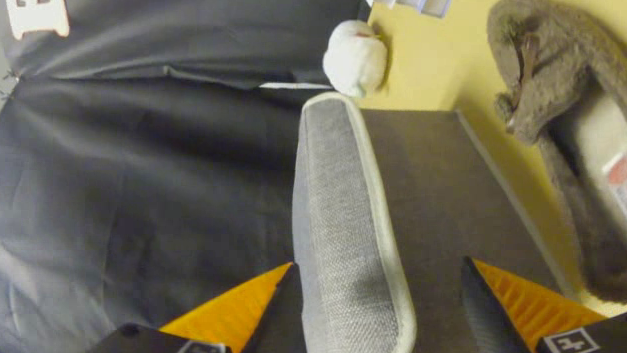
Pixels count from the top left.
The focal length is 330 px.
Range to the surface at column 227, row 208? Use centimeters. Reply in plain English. Measured from the camera, the surface at column 227, row 208 is 75.8 centimeters away.
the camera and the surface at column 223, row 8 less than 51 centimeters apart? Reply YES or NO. NO
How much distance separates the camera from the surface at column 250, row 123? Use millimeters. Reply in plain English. The surface at column 250, row 123 has a depth from the camera of 916 millimeters.
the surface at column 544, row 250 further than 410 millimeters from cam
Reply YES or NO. NO
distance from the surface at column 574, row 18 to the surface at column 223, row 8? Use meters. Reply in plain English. Going straight from the surface at column 574, row 18 to the surface at column 223, row 8 covers 0.896 meters.
